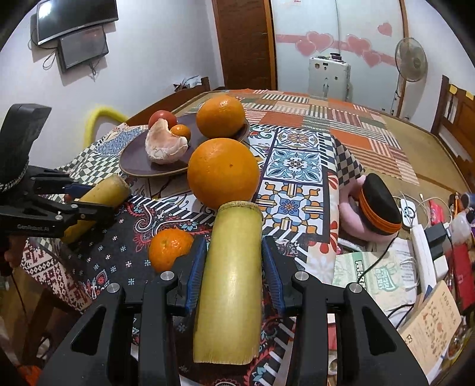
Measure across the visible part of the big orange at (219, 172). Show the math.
Actual size ≈ 6.0 cm
Edges: (187, 181), (257, 162)
Size in the image = √((257 − 187)² + (181 − 162)²) = 73 px
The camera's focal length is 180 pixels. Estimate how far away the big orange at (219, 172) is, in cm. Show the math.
Distance from the camera = focal length × actual size / size in the image = 180 × 6.0 / 73 = 14.8 cm
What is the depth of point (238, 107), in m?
0.216
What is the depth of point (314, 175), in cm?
18.8
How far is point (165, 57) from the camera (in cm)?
144.6
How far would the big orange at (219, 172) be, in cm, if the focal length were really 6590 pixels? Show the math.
Distance from the camera = focal length × actual size / size in the image = 6590 × 6.0 / 73 = 541.6 cm
